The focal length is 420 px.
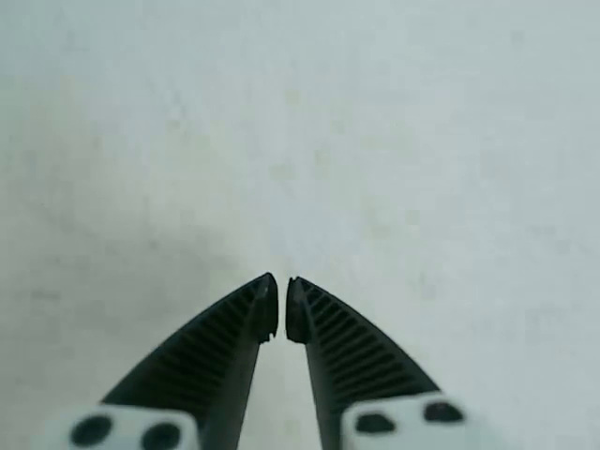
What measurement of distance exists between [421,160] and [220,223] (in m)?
0.108

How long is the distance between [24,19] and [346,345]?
0.257 meters

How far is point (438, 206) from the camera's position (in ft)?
0.700

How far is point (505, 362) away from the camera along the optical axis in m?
0.206

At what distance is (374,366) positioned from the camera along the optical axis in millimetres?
93

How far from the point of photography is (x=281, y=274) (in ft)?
0.700

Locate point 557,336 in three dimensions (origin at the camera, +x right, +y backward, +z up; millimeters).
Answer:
(120, -205, -54)

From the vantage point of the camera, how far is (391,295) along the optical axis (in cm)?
21.1

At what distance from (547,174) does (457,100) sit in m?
0.058

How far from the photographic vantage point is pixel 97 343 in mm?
216

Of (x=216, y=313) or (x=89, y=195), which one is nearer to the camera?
(x=216, y=313)

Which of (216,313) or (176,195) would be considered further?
(176,195)

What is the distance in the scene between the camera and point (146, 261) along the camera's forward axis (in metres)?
0.218

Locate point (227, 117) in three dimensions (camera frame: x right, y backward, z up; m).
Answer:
(-0.043, -0.221, 0.056)

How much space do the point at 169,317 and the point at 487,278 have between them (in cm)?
16.0

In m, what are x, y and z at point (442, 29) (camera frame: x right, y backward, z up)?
(0.070, -0.221, 0.102)

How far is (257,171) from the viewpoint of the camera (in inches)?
8.60

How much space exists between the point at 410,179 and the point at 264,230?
0.078 metres

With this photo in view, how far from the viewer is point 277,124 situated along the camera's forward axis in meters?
0.220

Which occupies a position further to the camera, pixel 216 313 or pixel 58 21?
pixel 58 21

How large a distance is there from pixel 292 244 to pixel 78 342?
120 mm
